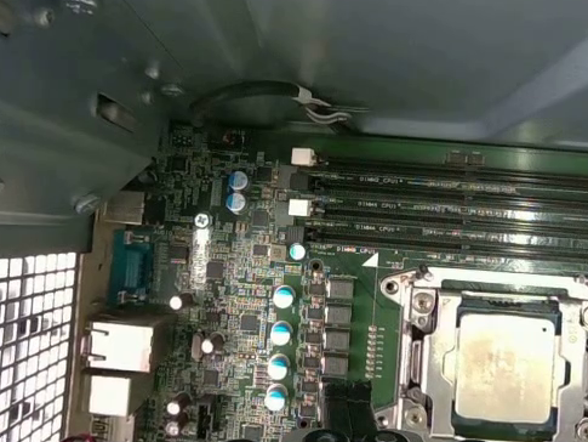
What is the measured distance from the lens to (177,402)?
0.195m

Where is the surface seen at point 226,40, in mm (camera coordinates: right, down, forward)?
(-17, -45, 118)

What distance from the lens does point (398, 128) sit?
0.643 feet

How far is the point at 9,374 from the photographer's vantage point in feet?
0.458

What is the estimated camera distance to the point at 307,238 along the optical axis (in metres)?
0.196

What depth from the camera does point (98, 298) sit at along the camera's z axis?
0.189 metres

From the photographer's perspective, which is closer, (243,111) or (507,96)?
(507,96)

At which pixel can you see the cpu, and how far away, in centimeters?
[509,369], 19.1 centimeters

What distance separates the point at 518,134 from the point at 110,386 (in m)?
0.181

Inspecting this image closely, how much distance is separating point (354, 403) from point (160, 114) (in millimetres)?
109

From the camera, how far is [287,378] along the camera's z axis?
0.670ft

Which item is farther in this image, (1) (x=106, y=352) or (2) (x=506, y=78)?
(1) (x=106, y=352)

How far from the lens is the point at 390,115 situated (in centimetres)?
18.3

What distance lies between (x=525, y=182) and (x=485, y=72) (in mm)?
92

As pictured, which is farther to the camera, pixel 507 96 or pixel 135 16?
pixel 507 96

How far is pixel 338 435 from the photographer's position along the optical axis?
10.6 centimetres

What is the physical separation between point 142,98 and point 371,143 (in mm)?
99

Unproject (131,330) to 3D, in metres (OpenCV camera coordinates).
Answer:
(-0.059, 0.040, 0.178)
